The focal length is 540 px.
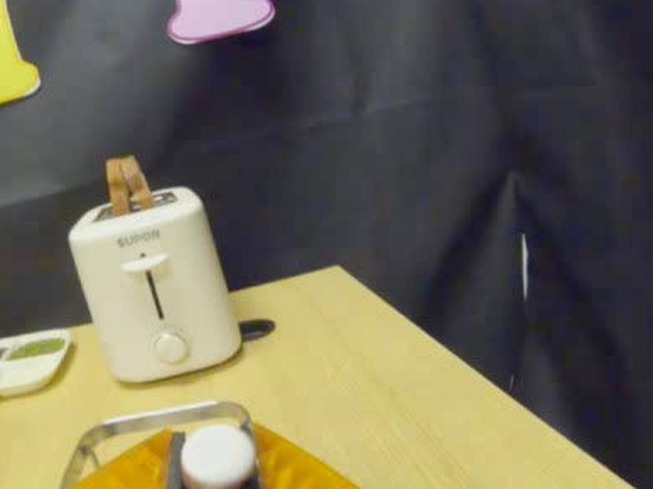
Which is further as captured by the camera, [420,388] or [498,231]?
[498,231]

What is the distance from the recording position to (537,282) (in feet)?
2.850

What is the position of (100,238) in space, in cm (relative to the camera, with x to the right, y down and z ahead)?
(-17.5, -0.4, 40.0)

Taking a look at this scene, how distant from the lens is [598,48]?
0.588 meters

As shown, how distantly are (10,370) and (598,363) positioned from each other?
2.618 feet

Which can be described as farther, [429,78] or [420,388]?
[429,78]

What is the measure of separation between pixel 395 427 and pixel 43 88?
66.9cm

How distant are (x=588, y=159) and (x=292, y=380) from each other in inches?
21.00

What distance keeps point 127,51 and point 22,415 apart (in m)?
0.571

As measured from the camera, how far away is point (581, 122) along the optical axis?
2.201 ft

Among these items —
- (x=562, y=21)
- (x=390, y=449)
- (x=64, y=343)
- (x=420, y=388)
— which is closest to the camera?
(x=390, y=449)

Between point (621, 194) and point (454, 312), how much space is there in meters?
0.369

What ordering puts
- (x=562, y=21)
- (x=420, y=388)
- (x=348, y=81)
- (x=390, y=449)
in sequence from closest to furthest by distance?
(x=390, y=449), (x=420, y=388), (x=562, y=21), (x=348, y=81)

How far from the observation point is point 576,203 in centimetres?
73.3

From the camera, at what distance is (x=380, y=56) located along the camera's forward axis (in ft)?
2.589

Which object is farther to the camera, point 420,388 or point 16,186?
point 16,186

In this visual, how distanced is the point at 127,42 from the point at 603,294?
2.626 ft

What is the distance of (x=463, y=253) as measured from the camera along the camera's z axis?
0.879 metres

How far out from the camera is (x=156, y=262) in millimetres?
405

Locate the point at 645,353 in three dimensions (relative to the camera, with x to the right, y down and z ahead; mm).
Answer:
(454, 174, 646)

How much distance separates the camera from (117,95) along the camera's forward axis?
693 millimetres

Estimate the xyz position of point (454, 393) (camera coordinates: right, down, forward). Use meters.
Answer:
(0.094, 0.119, 0.362)

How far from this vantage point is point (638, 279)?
64.2 centimetres
